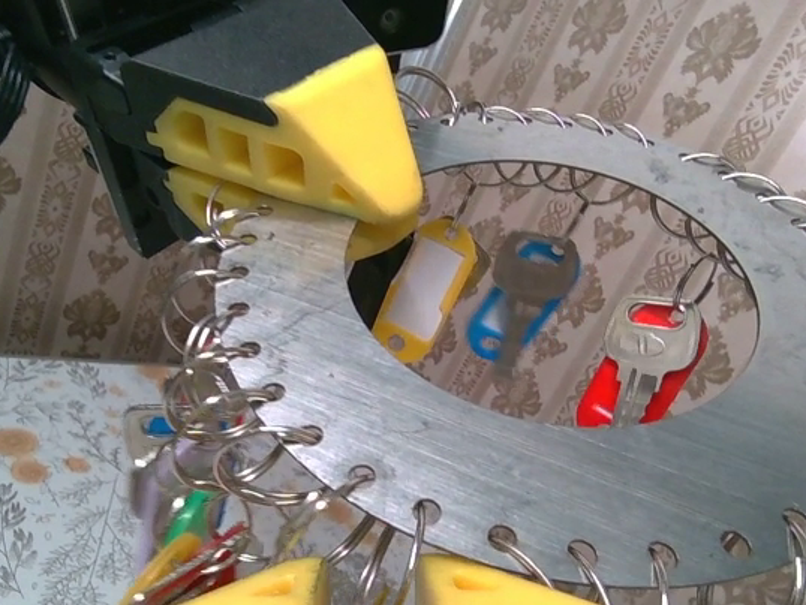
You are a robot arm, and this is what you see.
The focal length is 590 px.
Input: Is the statement 'the red-tagged key at (594,412) is to the right of the gripper, as the camera sees it' false or true?
Output: True
Input: To centre the red-tagged key at (594,412) in a zoomed-in view, which direction should the view window pan, right or left?
Output: Right
Input: Suppose the picture were reflected as in a mirror. Where would the gripper sit relative to the silver key at (647,352), left or right?
Output: Right
